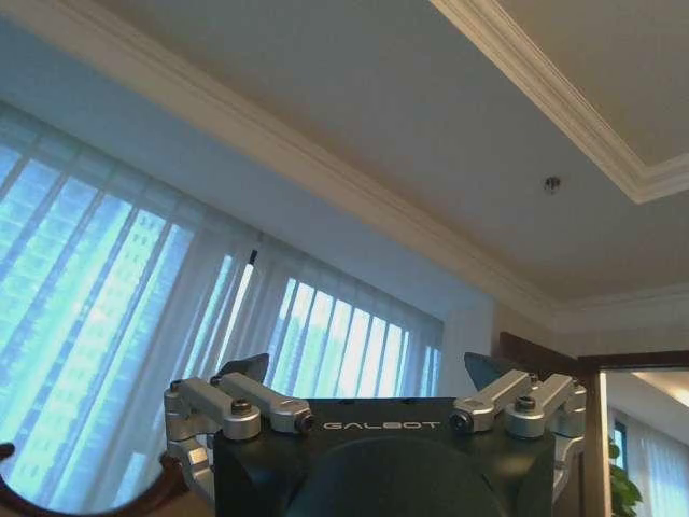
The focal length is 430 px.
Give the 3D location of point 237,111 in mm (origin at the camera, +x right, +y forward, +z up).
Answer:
(-482, 1906, 678)

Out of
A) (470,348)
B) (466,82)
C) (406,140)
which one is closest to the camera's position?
(466,82)

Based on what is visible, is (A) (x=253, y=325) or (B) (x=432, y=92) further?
(A) (x=253, y=325)

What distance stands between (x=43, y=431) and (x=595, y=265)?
299.7 centimetres

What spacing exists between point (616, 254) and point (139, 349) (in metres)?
2.65

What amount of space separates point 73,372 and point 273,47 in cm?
182.0

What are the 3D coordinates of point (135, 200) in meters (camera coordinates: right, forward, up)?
(-1.226, 2.475, 0.358)

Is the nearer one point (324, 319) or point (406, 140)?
point (406, 140)

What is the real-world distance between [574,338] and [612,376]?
61.2cm

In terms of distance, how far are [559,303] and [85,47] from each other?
9.867ft

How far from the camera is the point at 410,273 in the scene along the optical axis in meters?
2.62

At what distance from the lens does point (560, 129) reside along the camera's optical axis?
1622mm

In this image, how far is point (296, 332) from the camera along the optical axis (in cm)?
292.5

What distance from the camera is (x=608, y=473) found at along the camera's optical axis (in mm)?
2528

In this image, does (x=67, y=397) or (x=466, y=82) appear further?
(x=67, y=397)

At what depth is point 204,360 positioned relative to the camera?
2.50 meters

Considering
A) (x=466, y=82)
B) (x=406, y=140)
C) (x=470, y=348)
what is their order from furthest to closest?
(x=470, y=348)
(x=406, y=140)
(x=466, y=82)

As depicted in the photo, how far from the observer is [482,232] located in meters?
2.39

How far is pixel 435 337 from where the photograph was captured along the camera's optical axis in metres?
3.62

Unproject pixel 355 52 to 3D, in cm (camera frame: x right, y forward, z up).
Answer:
(4.2, 153.5, 76.2)

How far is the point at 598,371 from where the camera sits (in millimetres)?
2582

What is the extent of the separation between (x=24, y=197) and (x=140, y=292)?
29.01 inches

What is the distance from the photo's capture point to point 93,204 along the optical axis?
7.675 feet
